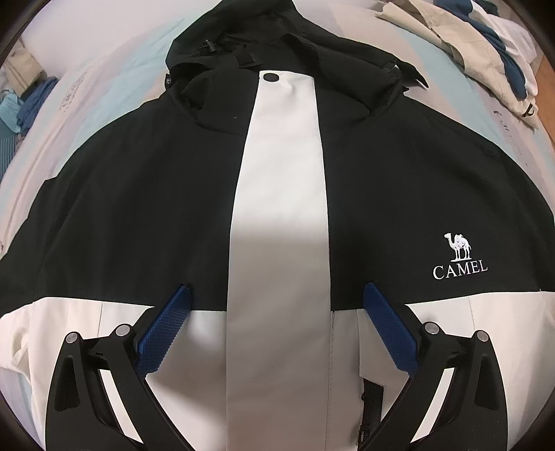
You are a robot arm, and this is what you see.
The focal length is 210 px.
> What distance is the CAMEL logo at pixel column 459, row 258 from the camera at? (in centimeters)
9.8 cm
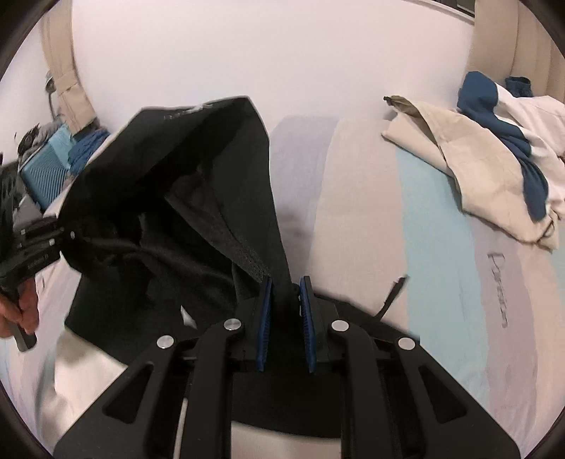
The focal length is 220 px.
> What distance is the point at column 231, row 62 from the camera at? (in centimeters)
47.1 cm
